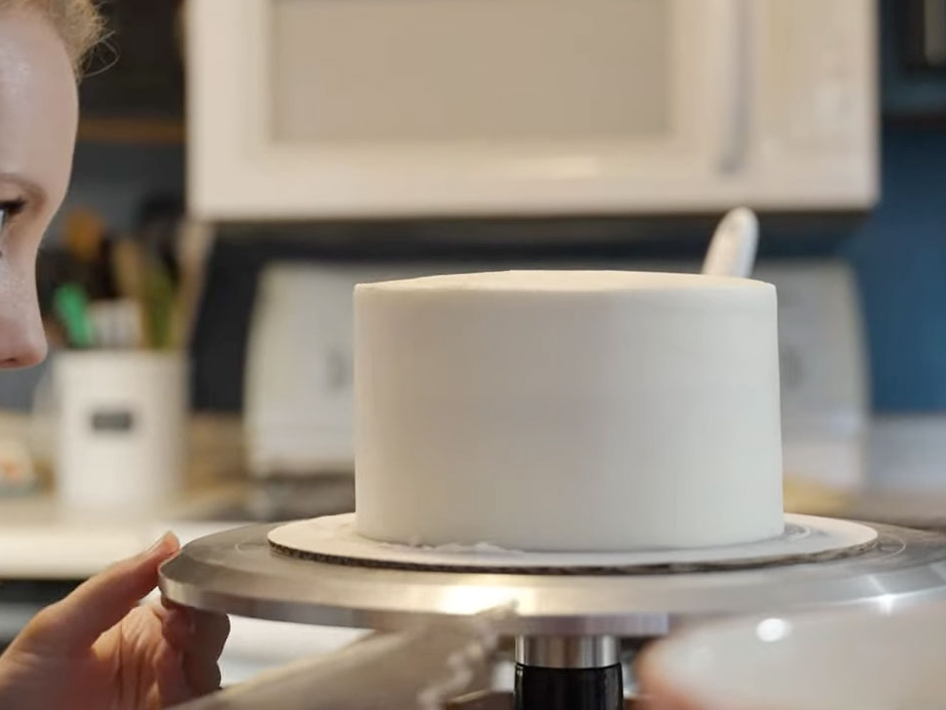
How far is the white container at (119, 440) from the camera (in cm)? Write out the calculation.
Edge pixels: (117, 349), (117, 511)
True size ≈ 21.2 cm
Size in pixels = 511 - 349 = 162 px
Focal length ≈ 1860 px
Depth = focal length × true size / size in pixels = 1860 × 21.2 / 162 = 243.4 cm
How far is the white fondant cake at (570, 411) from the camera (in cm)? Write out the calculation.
Edge pixels: (355, 411), (780, 411)
True size ≈ 15.0 cm
Size in pixels = 780 - 355 = 425 px
Depth = focal length × true size / size in pixels = 1860 × 15.0 / 425 = 65.6 cm
